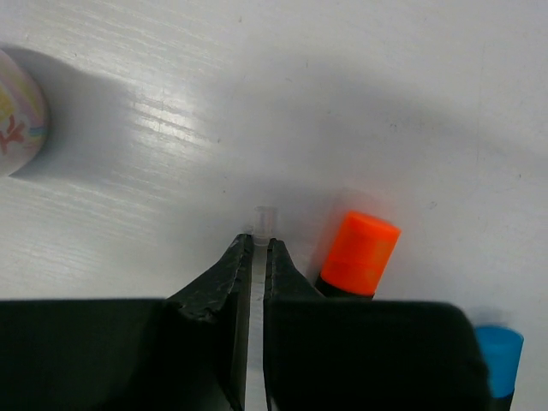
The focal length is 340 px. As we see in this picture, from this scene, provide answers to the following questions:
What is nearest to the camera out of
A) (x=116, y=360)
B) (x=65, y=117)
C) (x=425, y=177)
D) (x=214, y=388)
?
(x=116, y=360)

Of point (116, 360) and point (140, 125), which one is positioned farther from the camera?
point (140, 125)

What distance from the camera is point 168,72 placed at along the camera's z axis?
0.130 metres

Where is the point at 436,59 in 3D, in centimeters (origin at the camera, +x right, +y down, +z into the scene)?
(6.8, -6.3, 14.1)

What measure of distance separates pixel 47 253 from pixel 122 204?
3.9 centimetres

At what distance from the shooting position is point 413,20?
0.446ft

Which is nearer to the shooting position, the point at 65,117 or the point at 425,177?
the point at 65,117

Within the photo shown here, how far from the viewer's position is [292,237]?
152mm

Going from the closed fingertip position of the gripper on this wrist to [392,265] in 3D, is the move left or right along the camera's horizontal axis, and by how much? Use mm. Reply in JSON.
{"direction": "right", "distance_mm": 63}

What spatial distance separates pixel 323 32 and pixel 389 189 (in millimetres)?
72

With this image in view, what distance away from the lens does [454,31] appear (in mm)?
139

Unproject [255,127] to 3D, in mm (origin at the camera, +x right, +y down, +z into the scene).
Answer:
(-8, -34, 139)

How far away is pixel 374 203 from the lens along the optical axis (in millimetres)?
153

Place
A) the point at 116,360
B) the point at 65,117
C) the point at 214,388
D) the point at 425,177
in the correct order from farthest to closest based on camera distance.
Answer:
1. the point at 425,177
2. the point at 65,117
3. the point at 214,388
4. the point at 116,360

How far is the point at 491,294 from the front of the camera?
0.566ft

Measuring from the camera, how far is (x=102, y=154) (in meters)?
0.134

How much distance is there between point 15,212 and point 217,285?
0.336 ft

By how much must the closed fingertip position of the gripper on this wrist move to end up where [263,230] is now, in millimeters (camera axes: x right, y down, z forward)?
(1, -7, 0)

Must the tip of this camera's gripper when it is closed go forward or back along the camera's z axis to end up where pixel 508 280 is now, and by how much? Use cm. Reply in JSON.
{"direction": "forward", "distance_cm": 2.2}

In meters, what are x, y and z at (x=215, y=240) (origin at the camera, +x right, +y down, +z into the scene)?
(-0.026, 0.014, 0.148)

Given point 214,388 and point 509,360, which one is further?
point 509,360

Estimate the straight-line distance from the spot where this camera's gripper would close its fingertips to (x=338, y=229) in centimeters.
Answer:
3.6

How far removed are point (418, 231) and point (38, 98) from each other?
166mm

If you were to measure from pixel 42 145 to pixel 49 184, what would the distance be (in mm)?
16

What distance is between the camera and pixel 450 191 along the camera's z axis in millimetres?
156

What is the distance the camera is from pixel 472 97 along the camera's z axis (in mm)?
146

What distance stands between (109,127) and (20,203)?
0.158 feet
